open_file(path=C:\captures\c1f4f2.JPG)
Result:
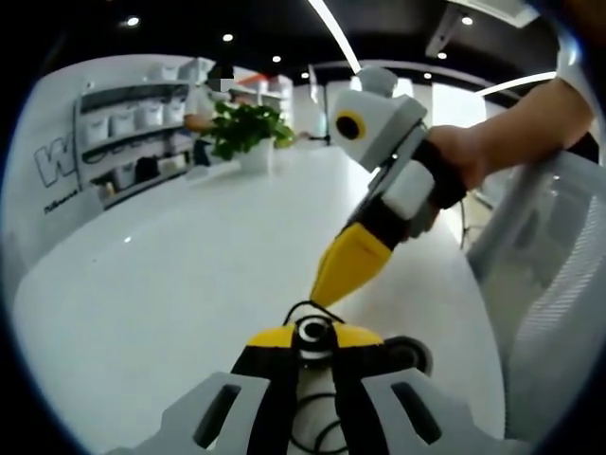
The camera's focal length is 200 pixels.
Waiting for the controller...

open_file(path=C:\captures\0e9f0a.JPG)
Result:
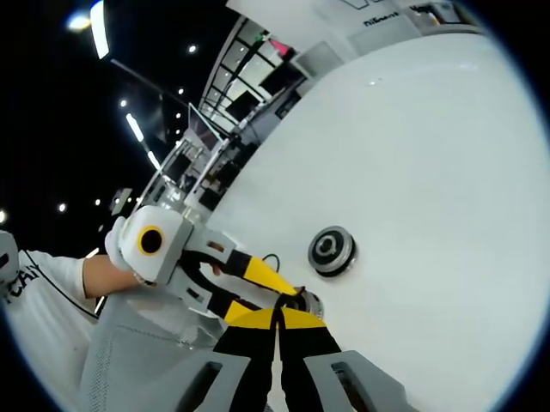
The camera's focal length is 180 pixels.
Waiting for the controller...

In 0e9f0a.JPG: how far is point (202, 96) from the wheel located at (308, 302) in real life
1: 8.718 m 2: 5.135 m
2: 5.135 m
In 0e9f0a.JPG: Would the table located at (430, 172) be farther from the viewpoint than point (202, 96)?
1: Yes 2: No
2: No
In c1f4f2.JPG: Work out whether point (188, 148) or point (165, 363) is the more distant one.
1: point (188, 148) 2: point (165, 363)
1: point (188, 148)
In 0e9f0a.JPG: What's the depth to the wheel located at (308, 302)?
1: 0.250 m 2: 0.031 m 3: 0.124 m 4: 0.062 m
3: 0.124 m
